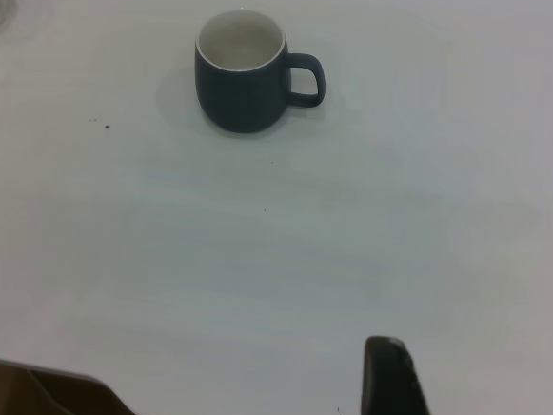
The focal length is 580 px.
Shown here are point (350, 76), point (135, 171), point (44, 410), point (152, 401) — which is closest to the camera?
point (152, 401)

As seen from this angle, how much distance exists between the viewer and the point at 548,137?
57.8 cm

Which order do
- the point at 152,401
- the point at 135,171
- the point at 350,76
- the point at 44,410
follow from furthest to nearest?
the point at 350,76 > the point at 135,171 > the point at 44,410 > the point at 152,401

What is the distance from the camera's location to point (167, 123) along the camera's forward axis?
23.26 inches

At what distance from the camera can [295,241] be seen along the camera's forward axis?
0.525m

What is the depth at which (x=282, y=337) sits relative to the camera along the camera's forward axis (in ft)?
1.580

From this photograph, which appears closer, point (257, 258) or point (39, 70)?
point (257, 258)

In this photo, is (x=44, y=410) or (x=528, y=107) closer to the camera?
(x=44, y=410)

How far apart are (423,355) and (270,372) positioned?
0.125m

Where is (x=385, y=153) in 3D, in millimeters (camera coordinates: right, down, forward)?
(106, -53, 571)

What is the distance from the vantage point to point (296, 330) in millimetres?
484

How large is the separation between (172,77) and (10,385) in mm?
339

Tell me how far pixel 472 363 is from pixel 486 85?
0.295 metres

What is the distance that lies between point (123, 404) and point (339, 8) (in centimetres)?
47.7

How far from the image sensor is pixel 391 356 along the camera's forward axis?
113 mm

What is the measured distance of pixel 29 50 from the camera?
640 mm

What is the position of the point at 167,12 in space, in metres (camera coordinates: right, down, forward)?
(-0.124, -0.222, 0.666)

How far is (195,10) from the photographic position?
0.668m

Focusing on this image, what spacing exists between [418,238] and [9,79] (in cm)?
45.4

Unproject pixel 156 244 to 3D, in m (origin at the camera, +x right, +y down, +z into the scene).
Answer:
(-0.109, 0.033, 0.524)

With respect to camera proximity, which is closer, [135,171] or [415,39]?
[135,171]

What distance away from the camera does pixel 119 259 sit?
0.517 m

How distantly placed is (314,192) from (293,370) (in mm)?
169
